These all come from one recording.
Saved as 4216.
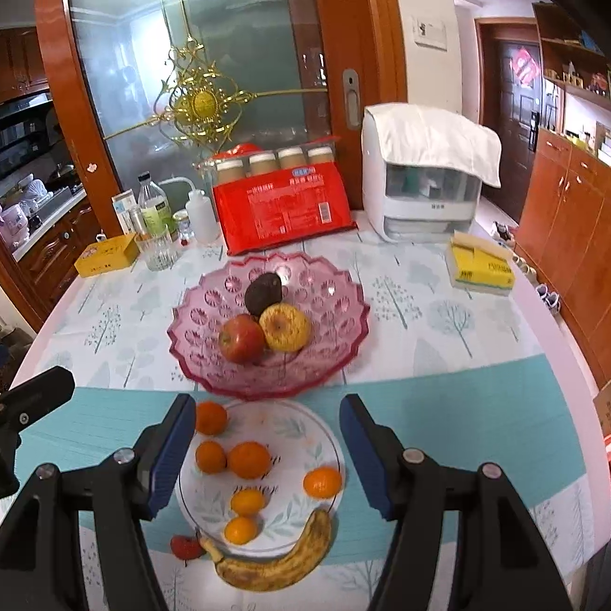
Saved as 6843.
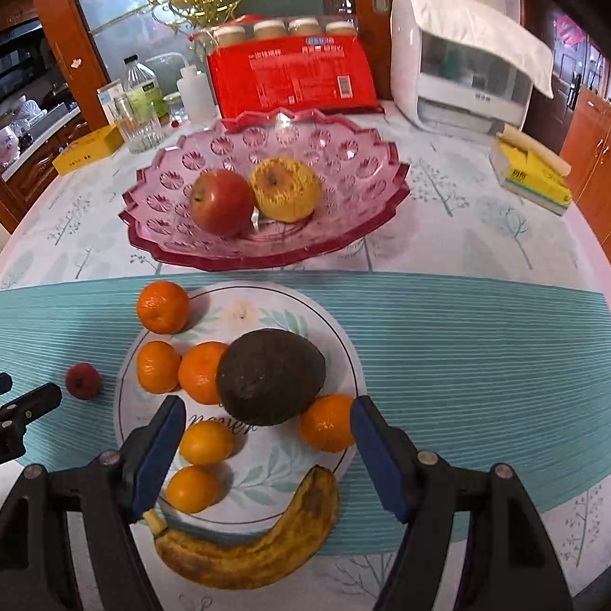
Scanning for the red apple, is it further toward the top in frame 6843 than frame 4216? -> yes
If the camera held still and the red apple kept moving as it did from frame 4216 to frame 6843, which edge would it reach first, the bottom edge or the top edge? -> the top edge
